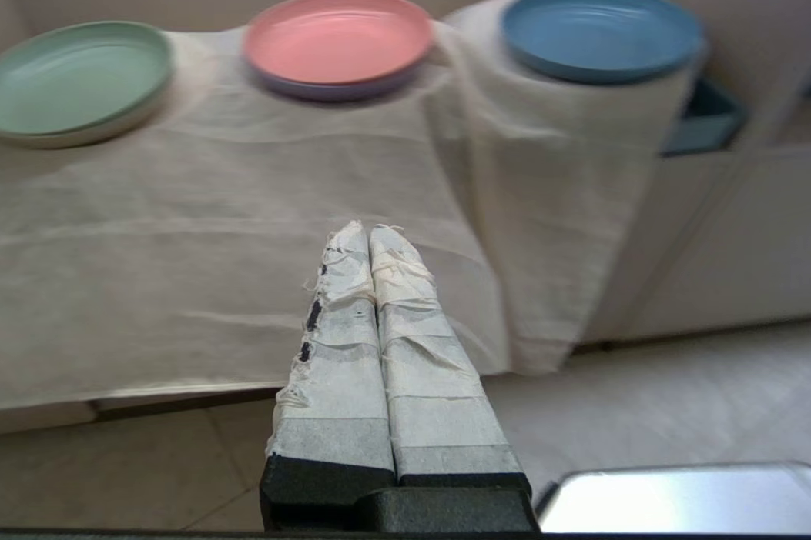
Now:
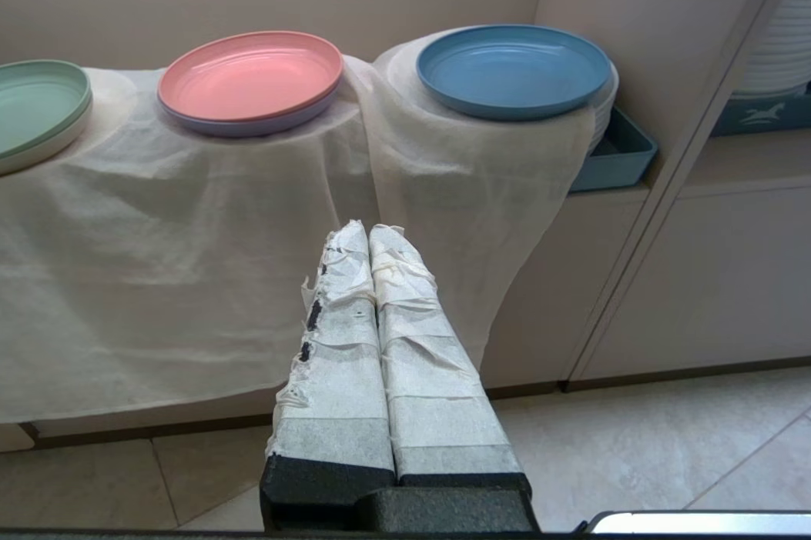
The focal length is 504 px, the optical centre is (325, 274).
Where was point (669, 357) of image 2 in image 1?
[710, 315]
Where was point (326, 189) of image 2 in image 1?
[425, 154]
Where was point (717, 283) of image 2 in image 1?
[770, 243]
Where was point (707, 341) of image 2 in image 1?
[748, 298]
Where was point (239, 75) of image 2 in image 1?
[318, 37]
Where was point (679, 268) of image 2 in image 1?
[739, 229]
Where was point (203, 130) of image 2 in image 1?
[296, 93]
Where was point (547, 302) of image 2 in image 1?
[610, 264]
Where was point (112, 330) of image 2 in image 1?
[213, 299]
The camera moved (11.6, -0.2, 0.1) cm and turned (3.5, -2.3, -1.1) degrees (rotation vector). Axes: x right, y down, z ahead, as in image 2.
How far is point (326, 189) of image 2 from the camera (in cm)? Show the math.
Same point in image 1: (425, 154)
Lens distortion: small
Without the rotation = (425, 154) rotated by (-3.5, 2.3, 1.1) degrees = (447, 187)
Disparity in x = 447 - 326 = 121 px
Pixels from centre = 447 - 325 = 122 px
Depth = (focal length · move right - pixels from centre · move ahead) / disparity = (504 · 11.6 - 122 · 0.1) / 121 = (5846.4 - 12.2) / 121 = 5834.2 / 121 = 48.2 cm
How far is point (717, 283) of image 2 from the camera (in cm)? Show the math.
Same point in image 1: (770, 243)
Lens distortion: small
Without the rotation = (770, 243) rotated by (-3.5, 2.3, 1.1) degrees = (807, 282)
Disparity in x = 807 - 717 = 90 px
Pixels from centre = 807 - 325 = 482 px
Depth = (focal length · move right - pixels from centre · move ahead) / disparity = (504 · 11.6 - 482 · 0.1) / 90 = (5846.4 - 48.2) / 90 = 5798.2 / 90 = 64.4 cm
